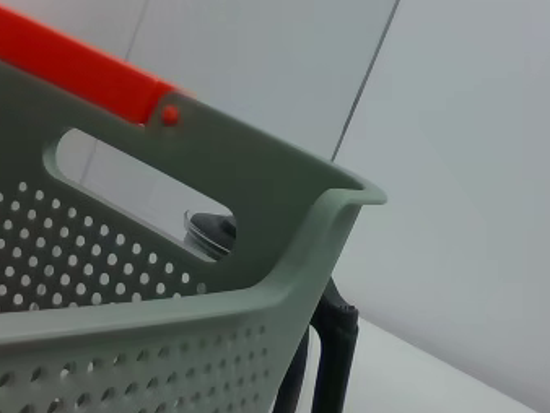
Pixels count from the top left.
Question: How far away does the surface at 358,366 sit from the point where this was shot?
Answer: Approximately 80.4 cm.

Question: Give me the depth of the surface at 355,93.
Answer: Roughly 93.8 cm from the viewpoint.

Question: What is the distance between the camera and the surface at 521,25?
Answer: Close to 88.0 cm.

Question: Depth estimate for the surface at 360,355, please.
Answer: 83.5 cm or so.

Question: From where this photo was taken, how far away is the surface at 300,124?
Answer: It's about 86.8 cm away.

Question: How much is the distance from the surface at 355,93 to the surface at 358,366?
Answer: ~27.3 cm

